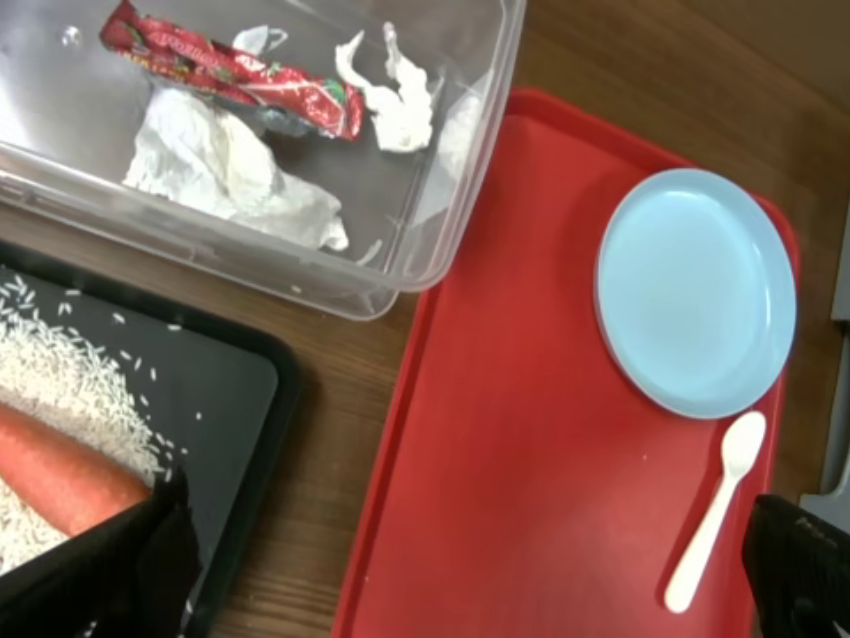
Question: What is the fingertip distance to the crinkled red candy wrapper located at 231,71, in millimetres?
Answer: 297

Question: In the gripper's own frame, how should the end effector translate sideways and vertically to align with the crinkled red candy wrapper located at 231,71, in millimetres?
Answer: left by 128 / up by 57

